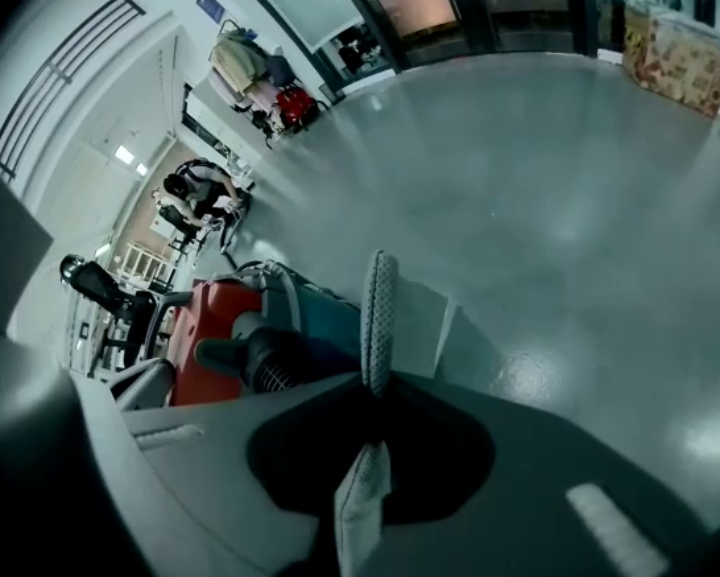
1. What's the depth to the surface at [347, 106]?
~147.3 cm
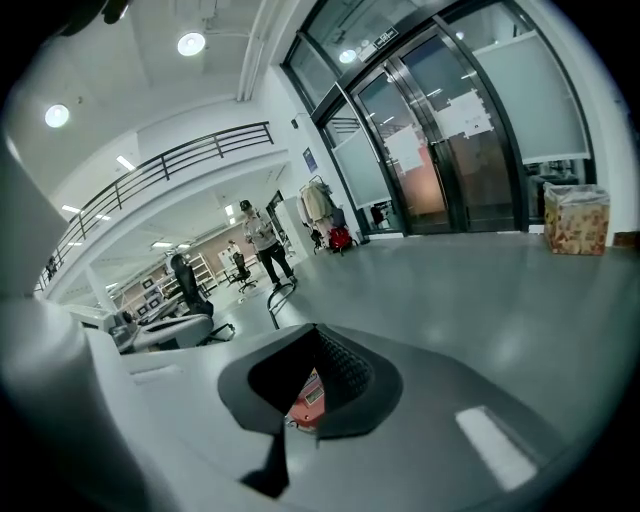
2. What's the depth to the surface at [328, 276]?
~214.9 cm
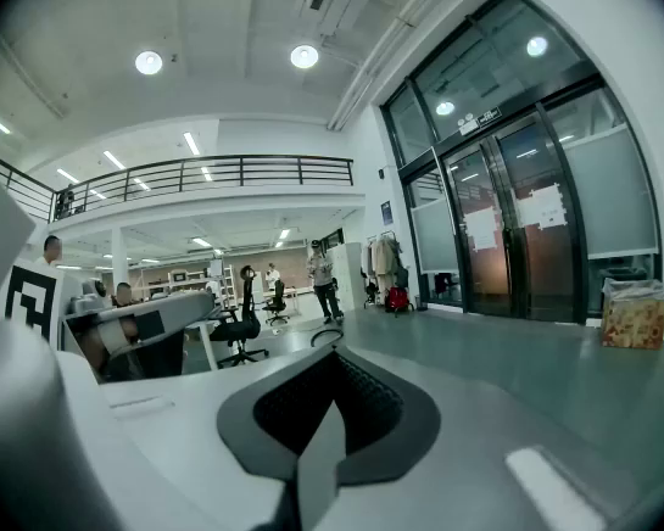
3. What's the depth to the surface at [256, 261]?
~654.2 cm
